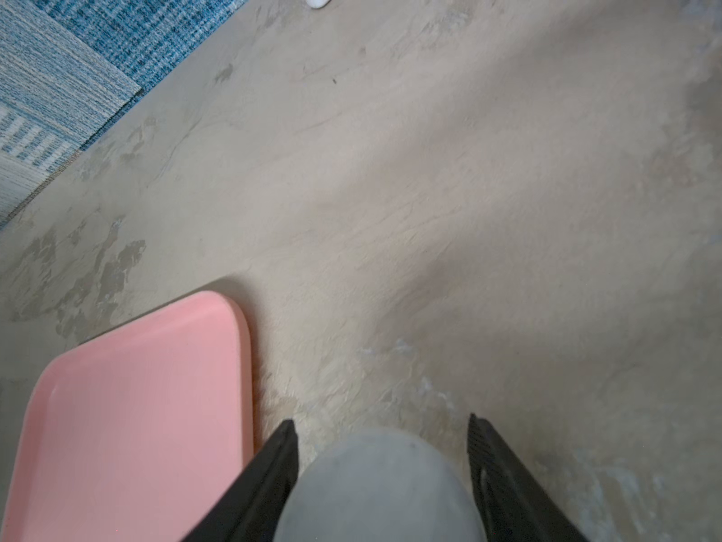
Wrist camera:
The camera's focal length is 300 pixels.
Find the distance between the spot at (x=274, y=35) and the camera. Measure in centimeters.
26.6
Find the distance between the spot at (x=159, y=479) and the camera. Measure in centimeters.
18.4
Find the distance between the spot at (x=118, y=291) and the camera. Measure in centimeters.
27.1
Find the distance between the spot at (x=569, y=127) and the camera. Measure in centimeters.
12.4
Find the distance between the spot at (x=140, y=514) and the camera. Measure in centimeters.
18.3
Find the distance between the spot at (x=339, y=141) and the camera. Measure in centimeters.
19.1
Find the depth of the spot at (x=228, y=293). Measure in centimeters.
20.3
